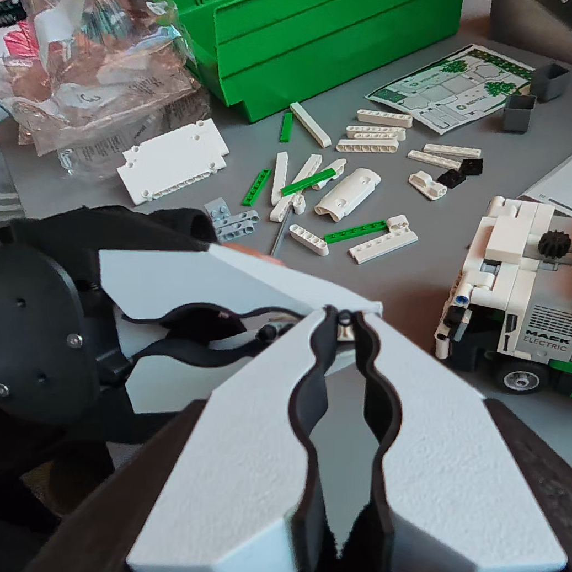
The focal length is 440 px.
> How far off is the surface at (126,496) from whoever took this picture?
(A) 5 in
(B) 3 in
(B) 3 in
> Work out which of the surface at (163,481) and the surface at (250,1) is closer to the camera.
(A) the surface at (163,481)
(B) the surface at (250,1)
(A) the surface at (163,481)
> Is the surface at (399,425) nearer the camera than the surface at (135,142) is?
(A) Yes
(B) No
(A) Yes
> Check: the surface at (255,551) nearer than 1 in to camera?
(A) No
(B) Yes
(A) No
